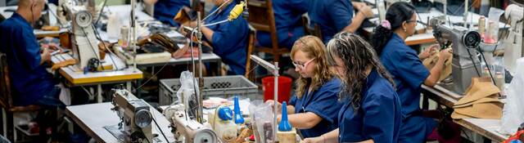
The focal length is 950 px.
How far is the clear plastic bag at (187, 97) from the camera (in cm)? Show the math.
Edge pixels: (191, 71), (186, 113)
True span ~ 18.4 cm
Apparent span = sqrt((191 - 186)**2 + (113 - 71)**2) = 42 px
Distance from the camera = focal length * true span / apparent span = 950 * 18.4 / 42 = 416.2 cm
